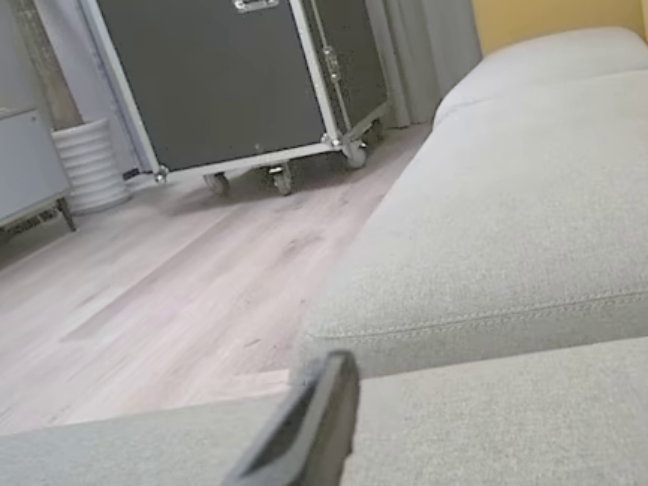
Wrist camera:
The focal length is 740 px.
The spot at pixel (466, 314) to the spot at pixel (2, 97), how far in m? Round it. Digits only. 3.3
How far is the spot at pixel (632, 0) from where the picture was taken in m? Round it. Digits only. 2.5
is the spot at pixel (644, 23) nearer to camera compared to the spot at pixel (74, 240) Yes
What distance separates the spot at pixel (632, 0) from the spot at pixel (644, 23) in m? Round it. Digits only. 0.1
